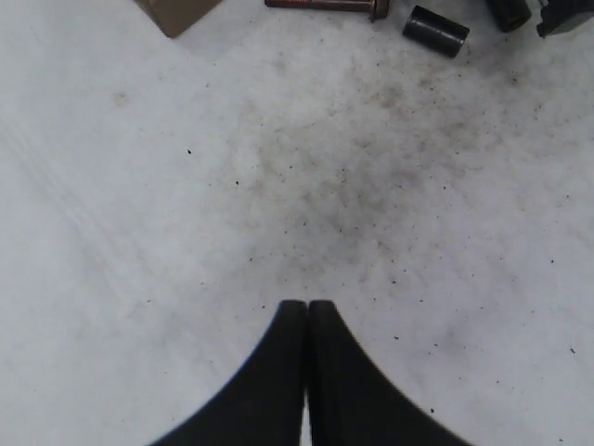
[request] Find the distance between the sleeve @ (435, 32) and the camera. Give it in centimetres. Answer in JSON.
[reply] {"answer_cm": 25.9}
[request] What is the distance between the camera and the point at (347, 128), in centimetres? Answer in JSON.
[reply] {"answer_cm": 26.5}
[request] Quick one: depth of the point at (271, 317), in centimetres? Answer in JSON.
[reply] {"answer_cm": 24.9}
